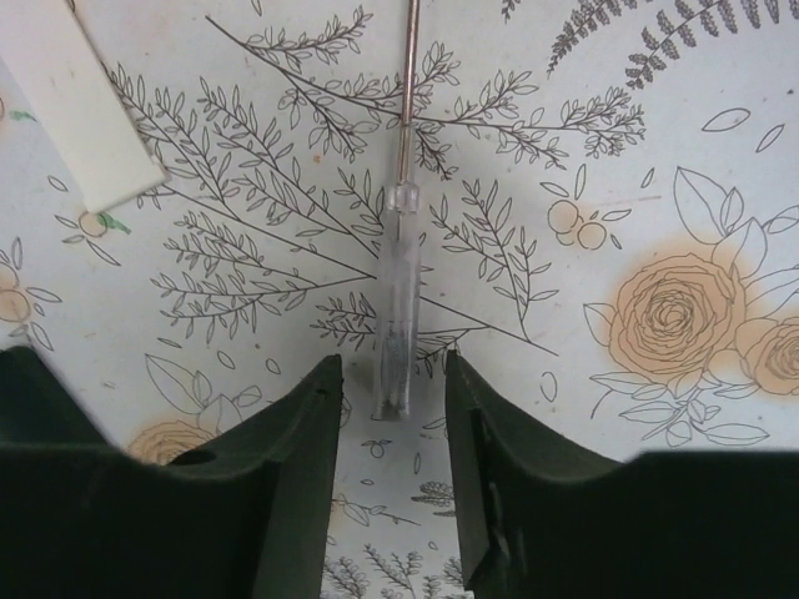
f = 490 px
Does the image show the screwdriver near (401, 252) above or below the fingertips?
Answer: Above.
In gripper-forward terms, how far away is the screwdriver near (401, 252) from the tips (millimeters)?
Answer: ~25mm.
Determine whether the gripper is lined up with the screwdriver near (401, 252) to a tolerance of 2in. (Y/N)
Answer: Y.
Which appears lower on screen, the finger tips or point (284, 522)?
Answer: Point (284, 522).
